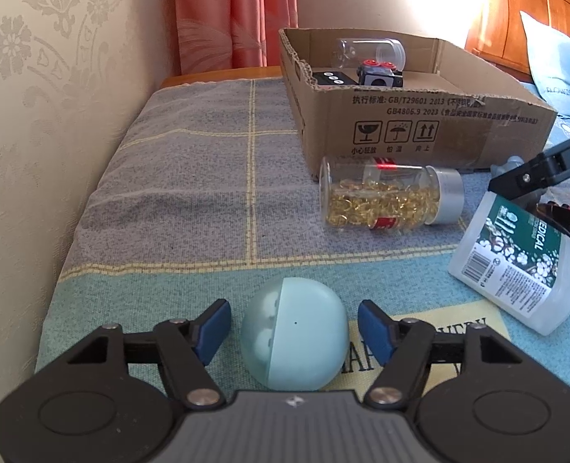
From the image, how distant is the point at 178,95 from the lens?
1.135ft

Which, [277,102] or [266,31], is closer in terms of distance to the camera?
[277,102]

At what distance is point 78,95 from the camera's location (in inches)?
8.47

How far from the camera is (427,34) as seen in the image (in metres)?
0.92

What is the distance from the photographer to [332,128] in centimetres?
19.7

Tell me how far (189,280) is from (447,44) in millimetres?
459

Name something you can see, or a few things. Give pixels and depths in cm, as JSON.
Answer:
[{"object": "box", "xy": [423, 127], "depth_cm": 20.2}, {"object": "green label", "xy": [514, 269], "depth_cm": 13.1}, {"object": "pale blue egg-shaped case", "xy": [298, 344], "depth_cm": 12.2}]

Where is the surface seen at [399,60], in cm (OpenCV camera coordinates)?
(14.7, -22.2, 33.7)

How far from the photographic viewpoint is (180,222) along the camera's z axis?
0.672ft

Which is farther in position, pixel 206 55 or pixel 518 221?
pixel 206 55

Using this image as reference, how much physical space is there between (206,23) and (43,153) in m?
0.38

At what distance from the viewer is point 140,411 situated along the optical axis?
5.1 cm

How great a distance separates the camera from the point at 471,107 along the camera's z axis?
0.19 metres

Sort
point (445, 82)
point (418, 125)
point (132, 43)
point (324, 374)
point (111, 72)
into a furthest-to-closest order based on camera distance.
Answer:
point (445, 82), point (132, 43), point (111, 72), point (418, 125), point (324, 374)

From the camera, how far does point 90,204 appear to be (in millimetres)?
210

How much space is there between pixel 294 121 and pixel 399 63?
184mm

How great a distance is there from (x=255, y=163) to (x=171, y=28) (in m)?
0.40

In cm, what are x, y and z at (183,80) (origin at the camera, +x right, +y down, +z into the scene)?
(-14.9, -22.1, 39.6)
